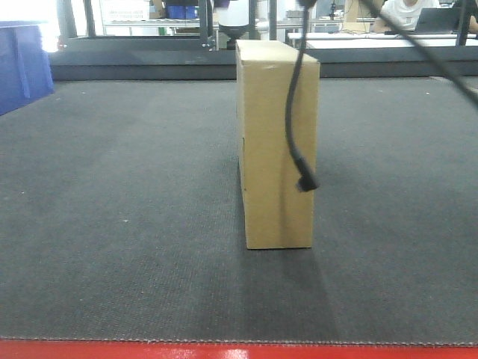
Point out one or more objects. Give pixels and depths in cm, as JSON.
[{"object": "blue plastic shelf bin", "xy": [26, 72], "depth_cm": 79.7}]
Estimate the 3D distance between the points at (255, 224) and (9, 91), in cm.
68.2
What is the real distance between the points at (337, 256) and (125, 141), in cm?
41.9
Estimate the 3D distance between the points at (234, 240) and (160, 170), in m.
0.200
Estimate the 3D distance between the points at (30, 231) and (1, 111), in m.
0.491
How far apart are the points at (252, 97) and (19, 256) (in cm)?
23.9
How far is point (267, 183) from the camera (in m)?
0.283
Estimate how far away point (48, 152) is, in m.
0.558
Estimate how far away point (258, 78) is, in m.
0.254
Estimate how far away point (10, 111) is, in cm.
75.0
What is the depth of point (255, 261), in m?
0.300
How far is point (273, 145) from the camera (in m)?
0.272
